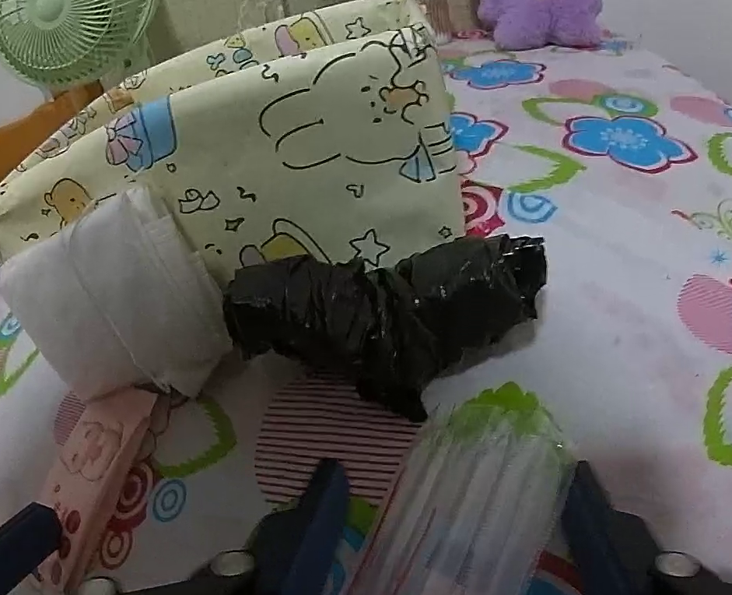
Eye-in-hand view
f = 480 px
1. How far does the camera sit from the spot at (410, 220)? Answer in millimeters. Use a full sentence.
The camera sees the spot at (410, 220) at a depth of 163 mm.
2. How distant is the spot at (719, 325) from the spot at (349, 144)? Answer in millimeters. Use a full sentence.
The distance of the spot at (349, 144) from the spot at (719, 325) is about 140 mm.
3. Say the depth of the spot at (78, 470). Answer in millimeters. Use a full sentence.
In camera coordinates, the spot at (78, 470) has a depth of 151 mm.
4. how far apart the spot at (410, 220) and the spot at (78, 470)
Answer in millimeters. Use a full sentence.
The spot at (78, 470) lies at a distance from the spot at (410, 220) of about 155 mm.
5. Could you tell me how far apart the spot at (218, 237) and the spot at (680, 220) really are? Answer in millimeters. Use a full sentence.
The real-world distance between the spot at (218, 237) and the spot at (680, 220) is approximately 192 mm.
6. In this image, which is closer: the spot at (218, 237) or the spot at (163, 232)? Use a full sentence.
Of the spot at (218, 237) and the spot at (163, 232), the lower depth value goes to the spot at (163, 232).
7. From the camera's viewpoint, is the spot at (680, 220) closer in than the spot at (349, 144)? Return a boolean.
false
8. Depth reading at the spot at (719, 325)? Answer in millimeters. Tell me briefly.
The spot at (719, 325) sits 134 mm from the camera.
